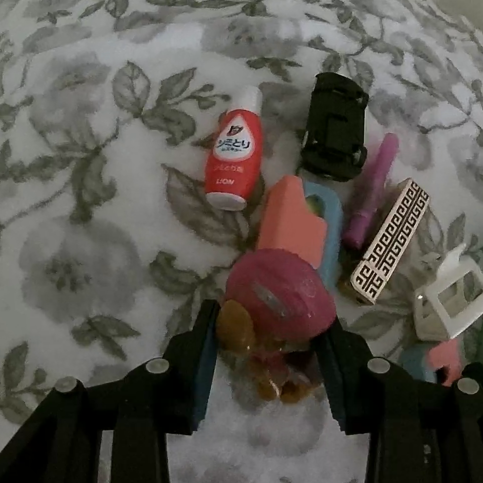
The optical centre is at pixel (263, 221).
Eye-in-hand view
(1) The camera defines the axes x right, y down, z forward. What's the position of the red bottle relative to it in cm?
Solution: [-1.5, -3.2, 14.6]
